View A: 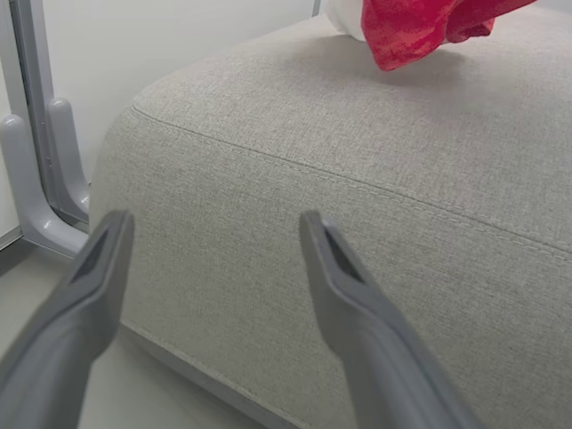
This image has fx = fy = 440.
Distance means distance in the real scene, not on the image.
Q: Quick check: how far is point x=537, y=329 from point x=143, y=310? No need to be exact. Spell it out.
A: Twelve inches
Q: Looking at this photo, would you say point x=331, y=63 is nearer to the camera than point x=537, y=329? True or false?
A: False
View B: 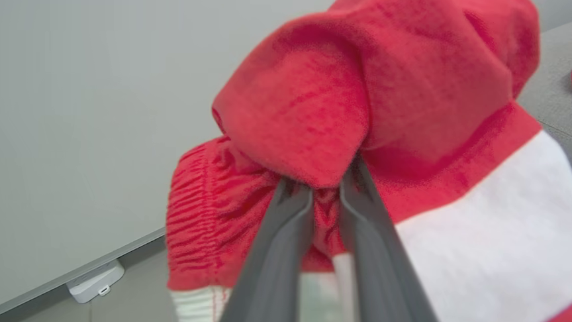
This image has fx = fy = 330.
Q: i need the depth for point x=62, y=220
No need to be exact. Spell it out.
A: Twenty-four inches
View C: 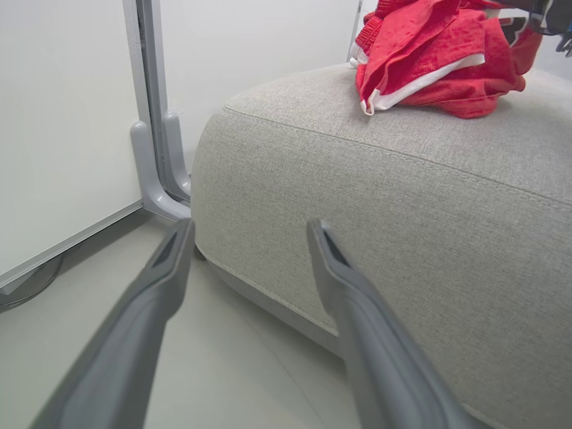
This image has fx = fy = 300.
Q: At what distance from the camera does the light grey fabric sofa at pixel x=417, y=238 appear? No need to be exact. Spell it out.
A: Ten inches
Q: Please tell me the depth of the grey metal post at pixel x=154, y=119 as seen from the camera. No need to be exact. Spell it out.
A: Twenty-three inches
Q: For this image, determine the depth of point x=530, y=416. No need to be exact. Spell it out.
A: Eleven inches
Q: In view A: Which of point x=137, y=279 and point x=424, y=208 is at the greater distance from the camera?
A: Point x=137, y=279
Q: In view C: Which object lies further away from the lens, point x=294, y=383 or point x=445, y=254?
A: Point x=294, y=383
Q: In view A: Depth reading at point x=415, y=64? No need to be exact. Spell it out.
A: Sixteen inches
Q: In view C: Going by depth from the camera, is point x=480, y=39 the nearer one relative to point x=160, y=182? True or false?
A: True
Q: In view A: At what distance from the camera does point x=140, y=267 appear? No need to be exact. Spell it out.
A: Fifteen inches
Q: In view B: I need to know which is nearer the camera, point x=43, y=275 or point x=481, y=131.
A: Point x=481, y=131
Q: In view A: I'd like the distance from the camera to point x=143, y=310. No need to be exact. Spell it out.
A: Sixteen inches
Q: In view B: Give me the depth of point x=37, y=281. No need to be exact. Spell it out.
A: Twenty-six inches
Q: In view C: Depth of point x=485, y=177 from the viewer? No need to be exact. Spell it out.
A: Nine inches
